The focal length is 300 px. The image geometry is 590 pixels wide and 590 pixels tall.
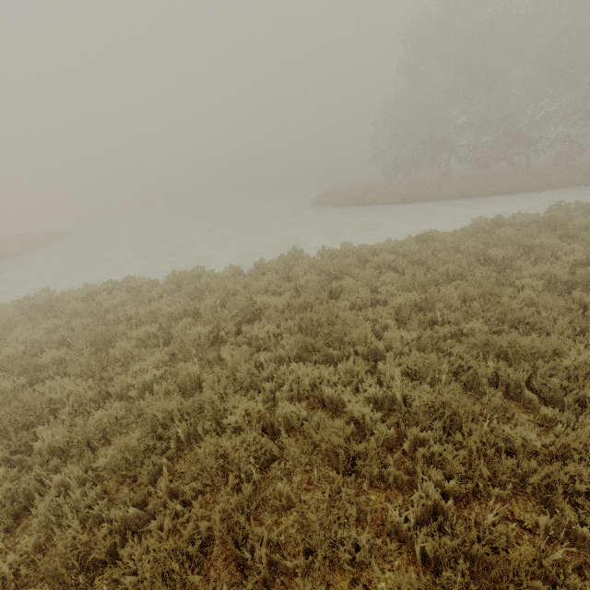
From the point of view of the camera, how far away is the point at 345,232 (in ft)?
57.9

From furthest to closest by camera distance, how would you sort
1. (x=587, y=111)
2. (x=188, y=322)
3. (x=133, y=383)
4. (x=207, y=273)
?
(x=587, y=111)
(x=207, y=273)
(x=188, y=322)
(x=133, y=383)

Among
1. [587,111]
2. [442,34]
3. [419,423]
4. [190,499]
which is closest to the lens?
[190,499]

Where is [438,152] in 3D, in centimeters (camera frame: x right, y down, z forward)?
(1382, -1373, 2844)

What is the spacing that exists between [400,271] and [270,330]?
16.4 feet

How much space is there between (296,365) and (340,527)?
2.19 meters

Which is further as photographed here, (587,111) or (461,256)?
(587,111)

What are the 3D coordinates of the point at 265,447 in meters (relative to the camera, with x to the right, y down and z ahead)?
(-0.38, 1.95, 3.78)

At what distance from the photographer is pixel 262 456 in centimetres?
372

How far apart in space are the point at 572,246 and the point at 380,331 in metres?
7.17

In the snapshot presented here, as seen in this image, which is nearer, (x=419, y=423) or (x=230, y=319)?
(x=419, y=423)

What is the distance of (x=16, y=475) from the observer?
3.93 metres

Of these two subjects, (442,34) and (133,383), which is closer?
(133,383)

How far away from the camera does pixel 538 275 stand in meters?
7.00

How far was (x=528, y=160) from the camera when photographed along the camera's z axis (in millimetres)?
29906

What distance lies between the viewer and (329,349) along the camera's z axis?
5.68 m

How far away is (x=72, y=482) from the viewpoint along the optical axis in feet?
11.7

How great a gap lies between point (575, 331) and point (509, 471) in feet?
11.5

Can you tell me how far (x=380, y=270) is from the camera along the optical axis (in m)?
9.59
